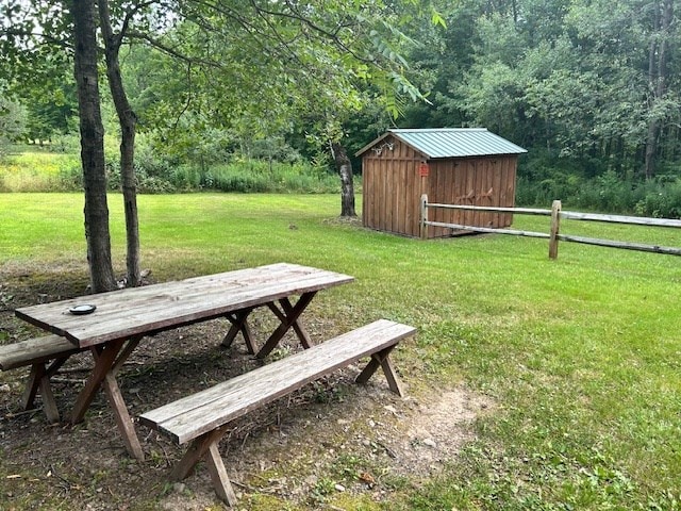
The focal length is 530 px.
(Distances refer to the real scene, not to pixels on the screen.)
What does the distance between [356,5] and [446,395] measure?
2866mm

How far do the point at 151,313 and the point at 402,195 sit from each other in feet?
28.6

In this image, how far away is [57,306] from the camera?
2961mm

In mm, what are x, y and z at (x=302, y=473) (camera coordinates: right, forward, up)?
(-188, 2625, -1082)

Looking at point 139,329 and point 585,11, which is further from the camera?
point 585,11

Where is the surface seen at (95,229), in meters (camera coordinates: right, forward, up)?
(-2.34, 5.04, 0.25)

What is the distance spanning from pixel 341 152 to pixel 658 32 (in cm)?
1029

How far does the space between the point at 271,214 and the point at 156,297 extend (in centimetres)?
1087

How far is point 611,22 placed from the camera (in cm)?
1579

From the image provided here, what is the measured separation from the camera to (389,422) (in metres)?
3.18

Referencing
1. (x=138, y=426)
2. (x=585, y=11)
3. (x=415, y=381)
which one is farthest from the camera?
(x=585, y=11)

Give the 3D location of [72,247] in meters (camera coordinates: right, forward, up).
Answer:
(-4.46, 8.79, 0.13)

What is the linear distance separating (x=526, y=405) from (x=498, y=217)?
9030 mm

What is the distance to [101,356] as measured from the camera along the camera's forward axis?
2.72m

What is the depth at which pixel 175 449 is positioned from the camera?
279 cm

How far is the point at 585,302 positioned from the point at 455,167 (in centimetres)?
566

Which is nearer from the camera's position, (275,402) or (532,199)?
(275,402)

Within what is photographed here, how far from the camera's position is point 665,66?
630 inches

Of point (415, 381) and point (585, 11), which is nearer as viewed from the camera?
point (415, 381)

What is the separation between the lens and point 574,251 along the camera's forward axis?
31.2 ft

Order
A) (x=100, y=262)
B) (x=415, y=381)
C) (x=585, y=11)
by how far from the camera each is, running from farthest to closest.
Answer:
1. (x=585, y=11)
2. (x=100, y=262)
3. (x=415, y=381)

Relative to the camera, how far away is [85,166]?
16.2 ft

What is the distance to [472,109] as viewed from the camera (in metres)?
18.5
